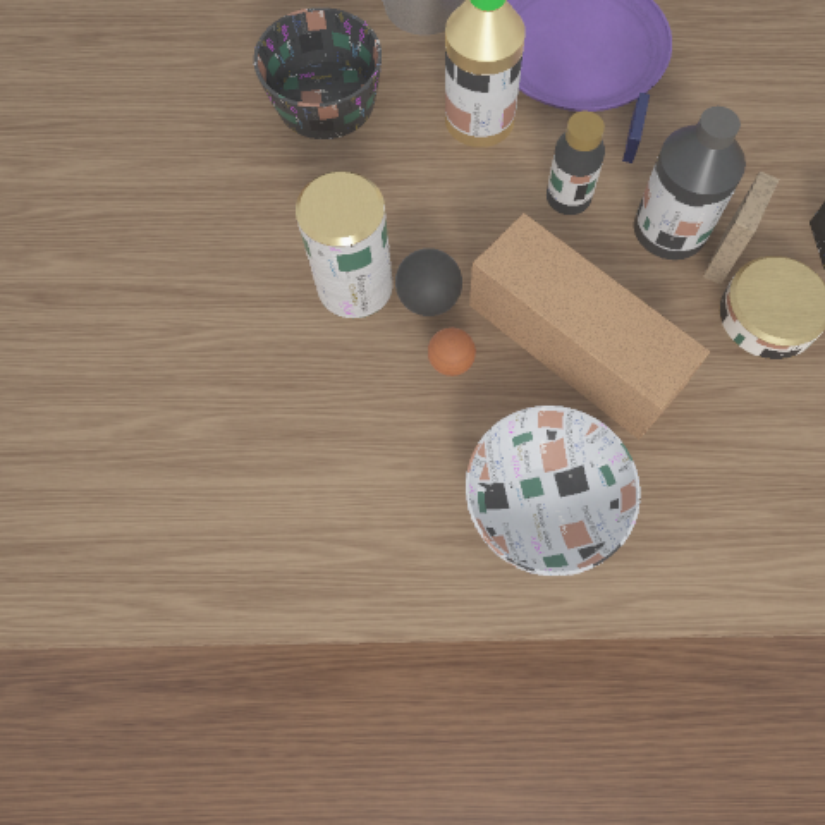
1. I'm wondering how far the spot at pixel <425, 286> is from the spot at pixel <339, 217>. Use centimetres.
Approximately 9.5 cm
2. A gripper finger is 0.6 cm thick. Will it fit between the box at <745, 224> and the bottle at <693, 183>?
Yes
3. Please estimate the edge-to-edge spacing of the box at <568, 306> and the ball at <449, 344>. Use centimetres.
Approximately 3.1 cm
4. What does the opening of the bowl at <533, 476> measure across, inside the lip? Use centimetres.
Approximately 12.5 cm
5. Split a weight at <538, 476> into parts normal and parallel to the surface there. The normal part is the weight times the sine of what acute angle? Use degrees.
Approximately 88°
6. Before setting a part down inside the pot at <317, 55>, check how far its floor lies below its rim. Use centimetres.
Approximately 5.3 cm
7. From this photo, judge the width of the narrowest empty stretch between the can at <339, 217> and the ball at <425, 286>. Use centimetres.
Approximately 0.4 cm
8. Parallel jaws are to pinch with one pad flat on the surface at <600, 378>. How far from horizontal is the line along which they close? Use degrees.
Approximately 0°
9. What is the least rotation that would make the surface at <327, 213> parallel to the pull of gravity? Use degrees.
Approximately 90°
